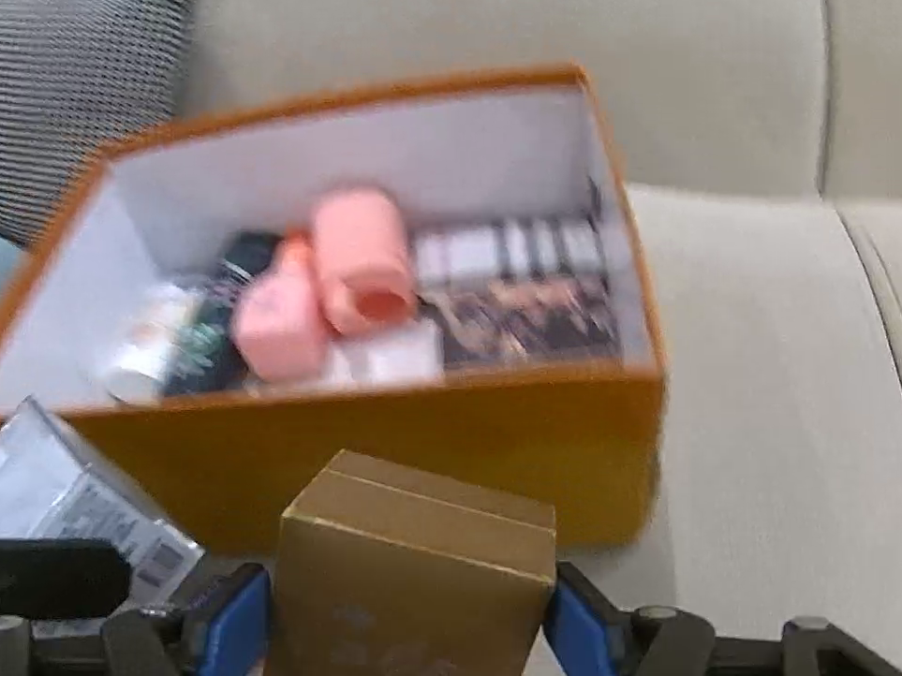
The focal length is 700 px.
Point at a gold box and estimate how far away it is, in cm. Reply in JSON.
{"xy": [406, 615], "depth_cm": 12.8}
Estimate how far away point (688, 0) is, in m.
0.399
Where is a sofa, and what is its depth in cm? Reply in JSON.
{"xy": [841, 360], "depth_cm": 34.1}
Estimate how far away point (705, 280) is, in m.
0.402
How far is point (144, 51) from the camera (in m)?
0.436
